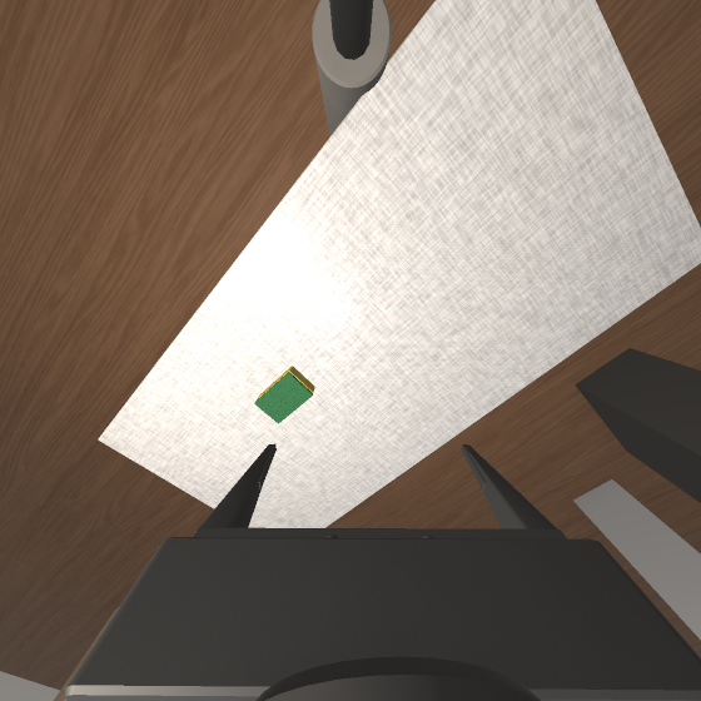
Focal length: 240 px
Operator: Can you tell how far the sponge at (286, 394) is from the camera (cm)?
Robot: 42.3
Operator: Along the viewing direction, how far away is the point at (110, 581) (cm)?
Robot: 171.8
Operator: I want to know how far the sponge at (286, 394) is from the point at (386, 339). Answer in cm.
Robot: 19.9
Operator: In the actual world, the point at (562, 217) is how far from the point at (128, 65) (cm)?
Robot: 129.2
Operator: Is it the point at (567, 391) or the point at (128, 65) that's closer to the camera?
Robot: point at (128, 65)
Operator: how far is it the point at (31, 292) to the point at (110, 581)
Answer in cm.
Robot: 203.8
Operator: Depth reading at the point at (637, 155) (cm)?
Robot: 32.6
